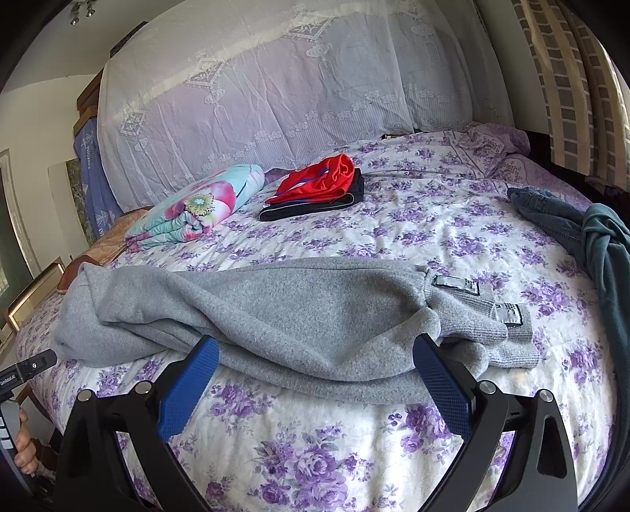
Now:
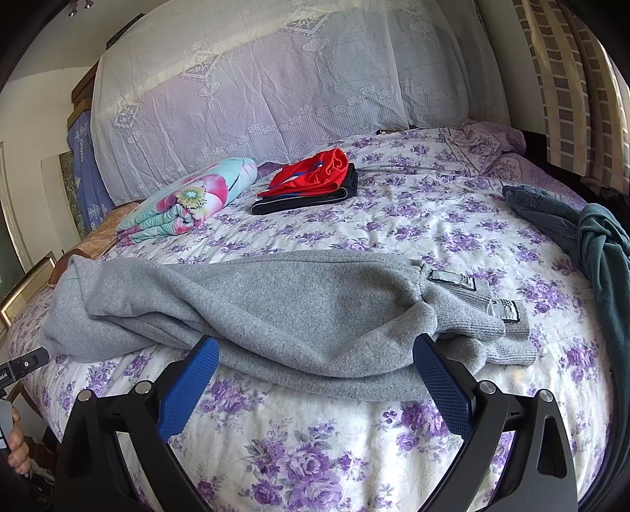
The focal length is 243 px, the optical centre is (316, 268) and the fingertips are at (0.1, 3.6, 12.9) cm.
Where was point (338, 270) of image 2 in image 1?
[345, 277]
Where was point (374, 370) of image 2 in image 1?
[379, 374]
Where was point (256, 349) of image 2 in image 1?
[265, 355]
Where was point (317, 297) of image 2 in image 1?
[325, 303]
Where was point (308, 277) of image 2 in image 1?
[316, 284]
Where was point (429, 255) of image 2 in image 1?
[435, 259]
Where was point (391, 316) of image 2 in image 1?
[397, 322]
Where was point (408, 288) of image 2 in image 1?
[412, 294]
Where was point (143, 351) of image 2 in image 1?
[154, 357]
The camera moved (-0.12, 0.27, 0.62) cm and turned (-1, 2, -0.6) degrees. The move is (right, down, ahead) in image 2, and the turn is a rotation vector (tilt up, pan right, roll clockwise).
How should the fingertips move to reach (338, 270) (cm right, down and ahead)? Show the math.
In image 1: (345, 277)
Lens distortion: small
Without the rotation = (345, 277) rotated by (1, -2, 0.6) degrees = (336, 273)
Parallax in y = 273 - 270 = 3 px, too small to triangulate
Depth by eye ≈ 23.7 cm
Right of the camera = (x - centre x) * depth / focal length = (338 - 316) * 23.7 / 243 = 2.1 cm
Down from the camera = (y - centre y) * depth / focal length = (270 - 268) * 23.7 / 243 = 0.2 cm
Offset = (right, down, depth) - fingertips = (2.1, 0.2, 23.7) - (0.1, 3.6, 12.9) = (2.0, -3.4, 10.8) cm
If I closed now, would that point be between the fingertips? no
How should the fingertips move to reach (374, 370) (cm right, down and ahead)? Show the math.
In image 1: (379, 374)
Lens distortion: small
Without the rotation = (379, 374) rotated by (1, -2, 0.6) degrees = (369, 369)
Parallax in x = 369 - 374 = -5 px, too small to triangulate
Depth by eye ≈ 14.3 cm
Right of the camera ≈ 3.7 cm
Down from the camera ≈ 6.5 cm
Offset = (right, down, depth) - fingertips = (3.7, 6.5, 14.3) - (0.1, 3.6, 12.9) = (3.6, 2.9, 1.4) cm
If I closed now, would that point be between the fingertips? no
